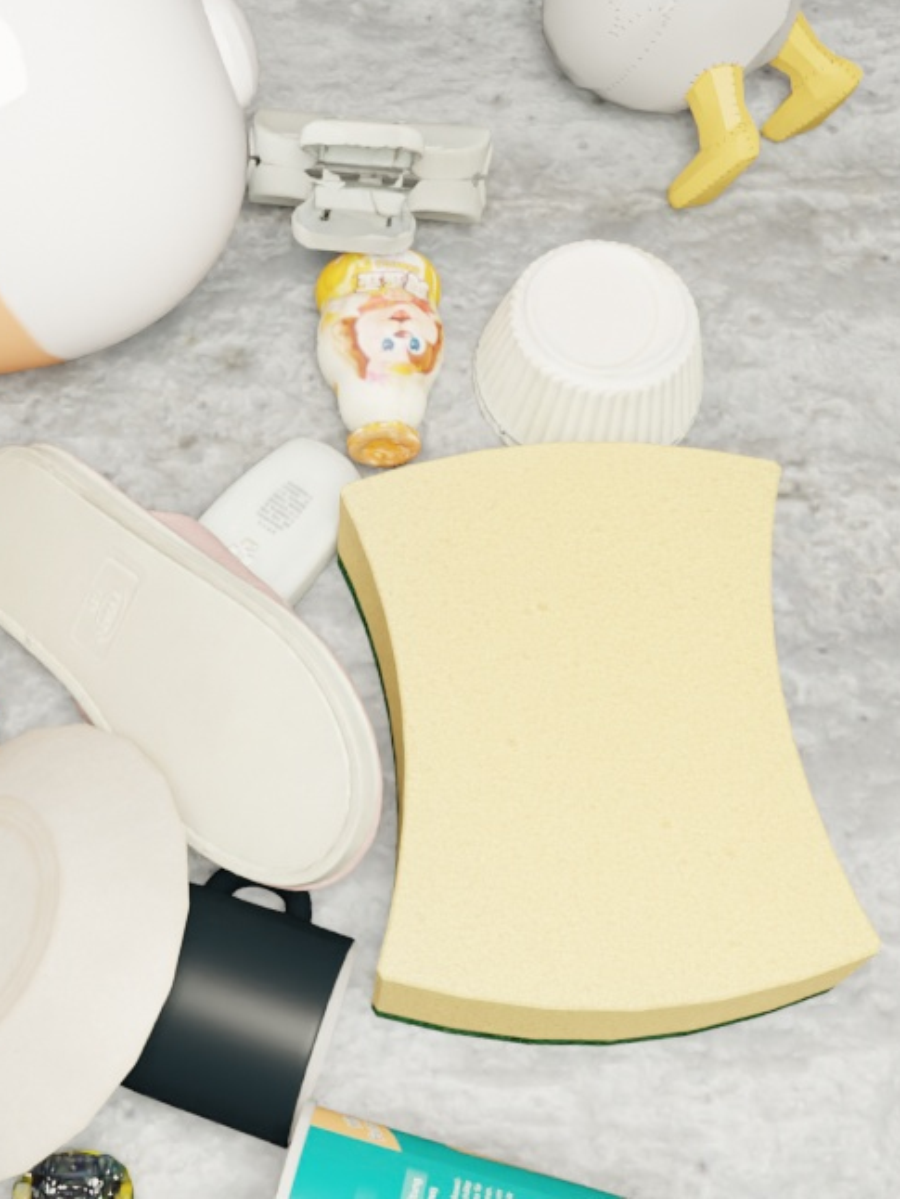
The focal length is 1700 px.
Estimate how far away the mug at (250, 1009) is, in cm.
69.8
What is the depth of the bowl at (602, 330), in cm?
83.3
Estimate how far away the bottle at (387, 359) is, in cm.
83.3
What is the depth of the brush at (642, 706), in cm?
73.6
